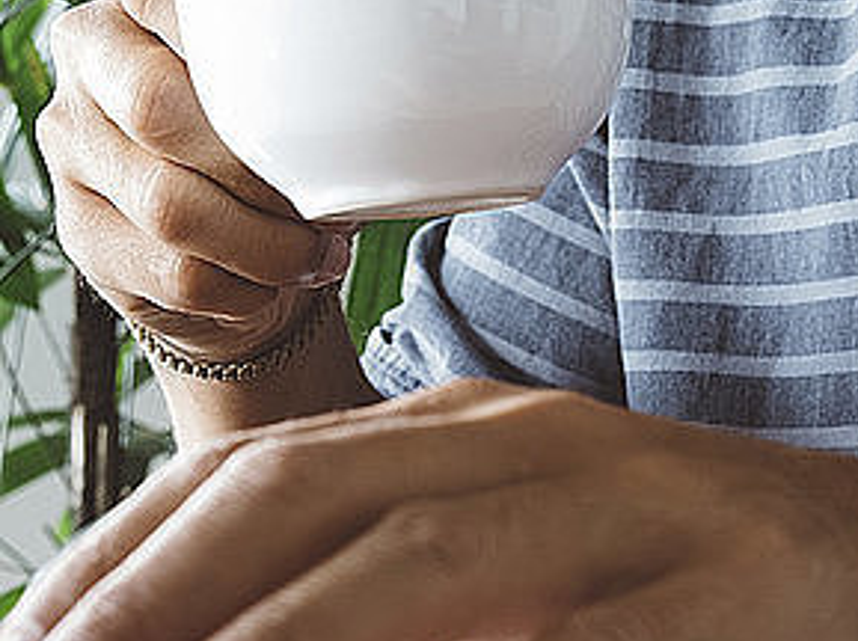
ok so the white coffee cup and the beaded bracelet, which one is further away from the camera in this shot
The beaded bracelet.
